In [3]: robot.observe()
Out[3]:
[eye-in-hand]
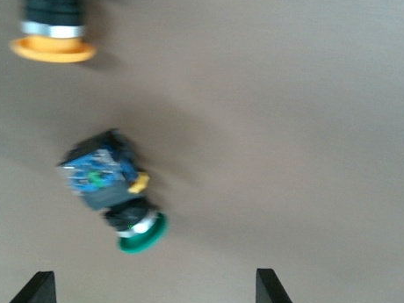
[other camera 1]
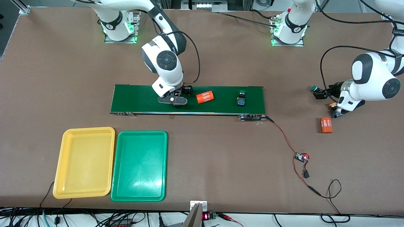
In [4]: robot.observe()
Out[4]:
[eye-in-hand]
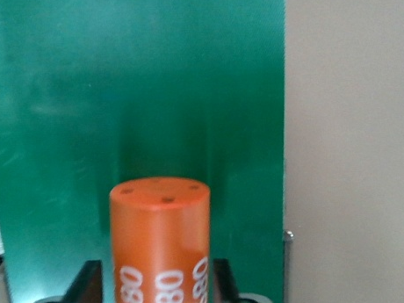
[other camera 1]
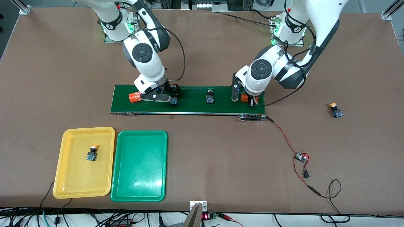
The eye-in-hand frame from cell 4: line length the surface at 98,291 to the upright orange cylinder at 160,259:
40 mm
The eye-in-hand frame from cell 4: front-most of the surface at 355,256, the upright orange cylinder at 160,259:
the upright orange cylinder at 160,259
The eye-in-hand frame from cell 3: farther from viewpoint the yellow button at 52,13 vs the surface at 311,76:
the surface at 311,76
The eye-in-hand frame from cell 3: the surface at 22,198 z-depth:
248 mm
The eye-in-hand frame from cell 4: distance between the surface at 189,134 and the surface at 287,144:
112 mm
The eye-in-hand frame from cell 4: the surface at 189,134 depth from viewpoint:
170 mm
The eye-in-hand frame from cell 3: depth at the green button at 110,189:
207 mm
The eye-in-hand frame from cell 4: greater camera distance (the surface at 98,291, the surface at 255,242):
the surface at 255,242
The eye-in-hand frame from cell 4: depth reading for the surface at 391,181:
283 mm
